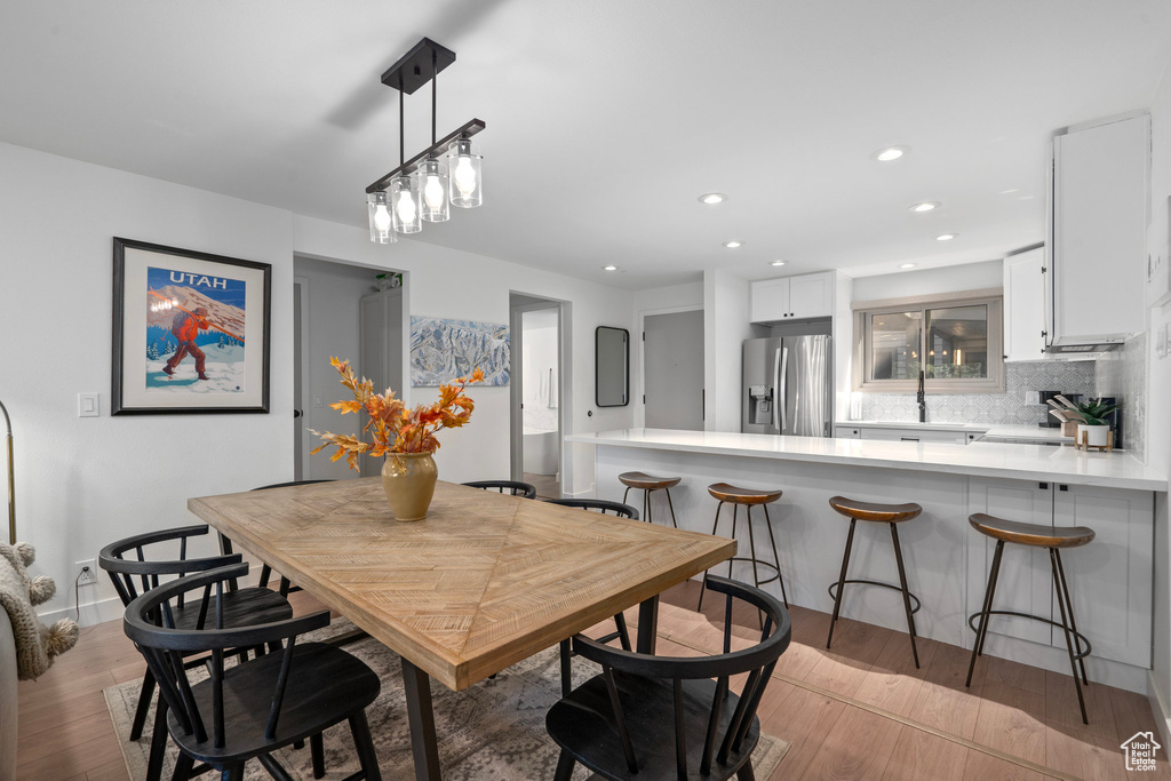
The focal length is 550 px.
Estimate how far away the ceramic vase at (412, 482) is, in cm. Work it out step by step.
Edges: (409, 453), (409, 521)
Physical span ≈ 22.5 cm
Span in the image = 521 - 453 = 68 px
Depth = focal length * physical span / span in the image = 550 * 22.5 / 68 = 182.0 cm
